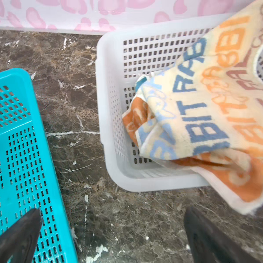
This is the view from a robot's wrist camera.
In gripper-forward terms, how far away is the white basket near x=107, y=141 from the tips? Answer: 11.4 cm
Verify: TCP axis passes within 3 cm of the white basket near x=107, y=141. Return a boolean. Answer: True
